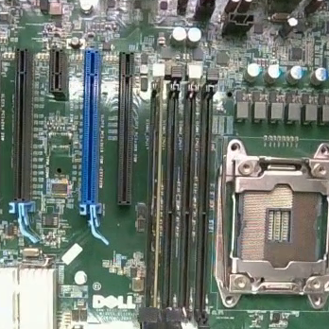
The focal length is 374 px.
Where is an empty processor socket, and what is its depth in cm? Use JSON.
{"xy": [275, 225], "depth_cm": 23.0}
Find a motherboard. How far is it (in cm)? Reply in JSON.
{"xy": [76, 259], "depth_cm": 23.0}
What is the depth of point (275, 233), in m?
0.230
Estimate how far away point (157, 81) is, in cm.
21.2
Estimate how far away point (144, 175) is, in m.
0.229
